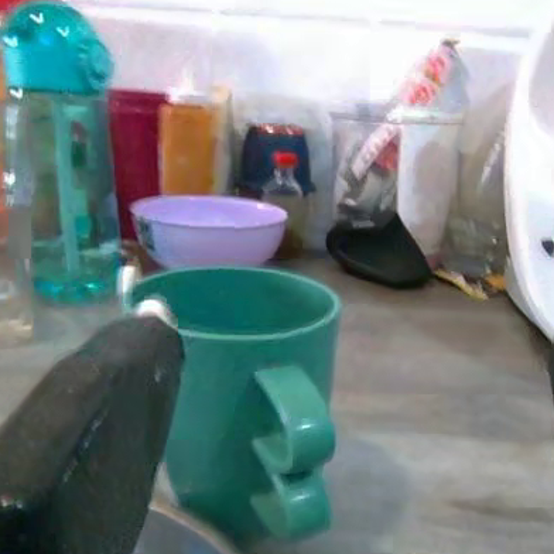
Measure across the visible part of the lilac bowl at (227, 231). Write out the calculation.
Real size ≈ 12.3 cm
Endpoints: (137, 231), (283, 231)
Size in pixels = 283 − 137 = 146 px
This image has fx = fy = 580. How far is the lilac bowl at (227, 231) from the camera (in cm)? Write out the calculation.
Depth = focal length × real size / size in pixels = 580 × 12.3 / 146 = 48.9 cm
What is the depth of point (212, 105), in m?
0.58
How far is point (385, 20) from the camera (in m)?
0.61
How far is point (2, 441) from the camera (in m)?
0.06
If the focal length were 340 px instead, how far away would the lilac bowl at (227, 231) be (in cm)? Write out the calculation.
Depth = focal length × real size / size in pixels = 340 × 12.3 / 146 = 28.6 cm
